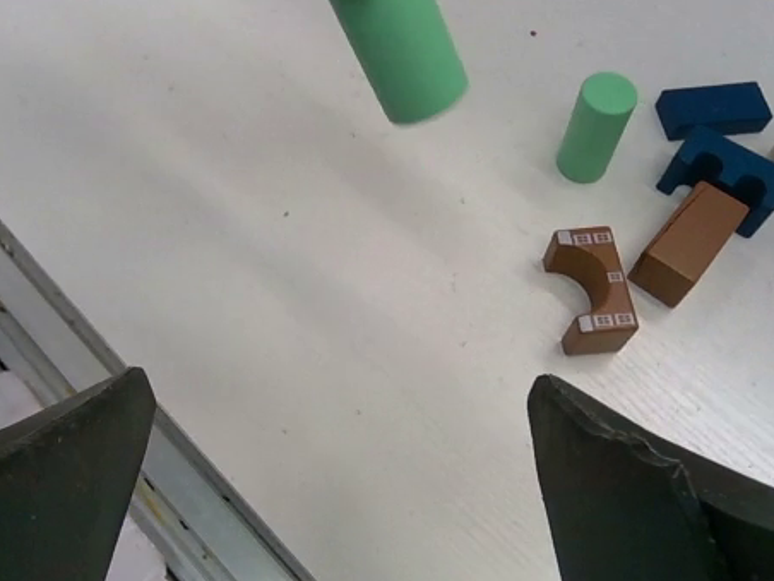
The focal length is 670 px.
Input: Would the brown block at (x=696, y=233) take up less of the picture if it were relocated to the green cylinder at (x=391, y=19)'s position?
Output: No
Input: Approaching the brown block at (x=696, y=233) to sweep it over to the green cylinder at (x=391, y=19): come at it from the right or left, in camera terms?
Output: Right
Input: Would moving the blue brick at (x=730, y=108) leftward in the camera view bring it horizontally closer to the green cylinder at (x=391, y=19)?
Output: Yes
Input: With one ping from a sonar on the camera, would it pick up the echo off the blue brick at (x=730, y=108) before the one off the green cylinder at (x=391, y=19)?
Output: No
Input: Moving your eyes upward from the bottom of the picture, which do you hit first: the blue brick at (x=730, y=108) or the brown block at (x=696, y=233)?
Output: The brown block
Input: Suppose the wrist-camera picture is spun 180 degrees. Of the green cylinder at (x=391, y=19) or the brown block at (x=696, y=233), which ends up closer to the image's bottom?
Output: The green cylinder
